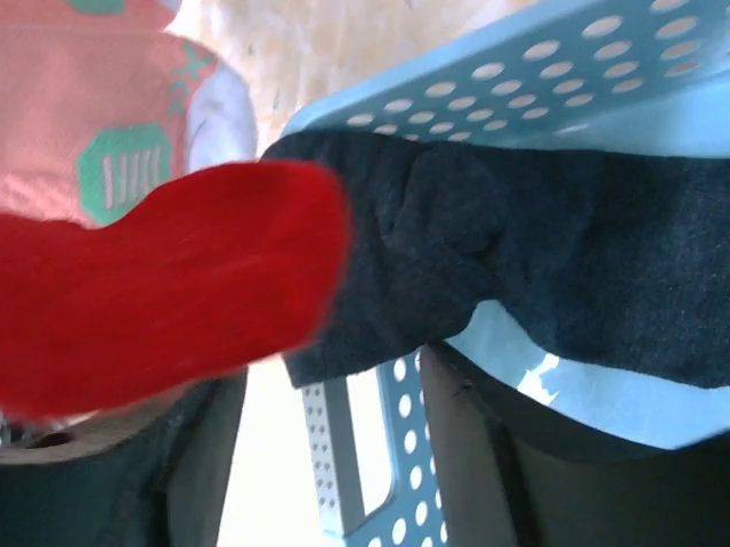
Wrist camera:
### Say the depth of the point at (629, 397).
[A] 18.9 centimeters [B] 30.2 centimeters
A

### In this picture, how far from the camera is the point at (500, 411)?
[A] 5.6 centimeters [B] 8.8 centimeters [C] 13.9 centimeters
B

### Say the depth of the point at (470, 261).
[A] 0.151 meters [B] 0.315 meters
A

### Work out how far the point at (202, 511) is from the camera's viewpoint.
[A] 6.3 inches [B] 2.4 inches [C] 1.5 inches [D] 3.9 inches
D

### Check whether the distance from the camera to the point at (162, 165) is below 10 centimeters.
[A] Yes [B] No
B

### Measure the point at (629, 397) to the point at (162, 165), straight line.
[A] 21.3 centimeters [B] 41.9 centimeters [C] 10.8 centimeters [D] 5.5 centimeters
A

